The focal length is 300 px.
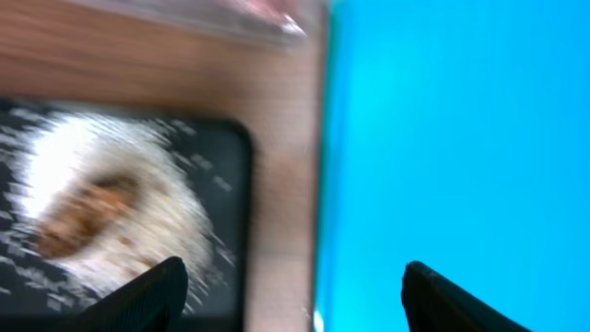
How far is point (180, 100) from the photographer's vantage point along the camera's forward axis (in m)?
0.204

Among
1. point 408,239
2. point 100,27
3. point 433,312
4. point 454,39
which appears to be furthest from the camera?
point 408,239

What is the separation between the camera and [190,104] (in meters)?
0.205

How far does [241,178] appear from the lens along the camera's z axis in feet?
0.715

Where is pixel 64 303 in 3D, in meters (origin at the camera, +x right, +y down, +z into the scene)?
(-0.171, 0.101, 0.218)

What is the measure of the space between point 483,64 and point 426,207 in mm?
118

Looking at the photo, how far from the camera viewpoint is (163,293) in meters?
0.080

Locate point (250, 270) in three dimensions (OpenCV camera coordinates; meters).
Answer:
(-0.036, 0.082, 0.235)

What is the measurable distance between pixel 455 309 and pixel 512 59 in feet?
0.775

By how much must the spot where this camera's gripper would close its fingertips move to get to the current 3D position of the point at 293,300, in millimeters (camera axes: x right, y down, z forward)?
(-1, 76, 149)

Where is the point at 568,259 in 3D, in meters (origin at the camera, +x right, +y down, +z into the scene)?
(0.247, 0.085, 0.269)

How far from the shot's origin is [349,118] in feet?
0.722

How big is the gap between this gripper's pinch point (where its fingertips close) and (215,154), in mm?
137

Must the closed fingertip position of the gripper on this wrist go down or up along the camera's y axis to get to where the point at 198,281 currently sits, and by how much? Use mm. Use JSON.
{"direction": "down", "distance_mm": 55}

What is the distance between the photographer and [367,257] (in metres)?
0.244

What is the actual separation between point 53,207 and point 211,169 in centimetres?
11.0

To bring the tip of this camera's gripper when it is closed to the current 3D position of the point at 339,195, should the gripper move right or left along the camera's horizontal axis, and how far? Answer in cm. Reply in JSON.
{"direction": "right", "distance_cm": 3.4}

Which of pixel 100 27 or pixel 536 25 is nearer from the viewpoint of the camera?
pixel 100 27

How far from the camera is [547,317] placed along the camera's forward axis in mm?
279

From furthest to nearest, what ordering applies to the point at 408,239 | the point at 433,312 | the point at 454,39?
the point at 408,239 > the point at 454,39 > the point at 433,312

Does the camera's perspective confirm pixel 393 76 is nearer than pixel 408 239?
Yes

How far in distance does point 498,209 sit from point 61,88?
34.0cm

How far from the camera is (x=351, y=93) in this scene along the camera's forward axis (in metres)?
0.217

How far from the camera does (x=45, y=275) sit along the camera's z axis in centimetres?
21.3

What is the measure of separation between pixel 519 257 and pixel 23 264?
394 mm

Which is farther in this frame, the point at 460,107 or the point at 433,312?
the point at 460,107

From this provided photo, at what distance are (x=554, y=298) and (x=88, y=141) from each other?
412 millimetres
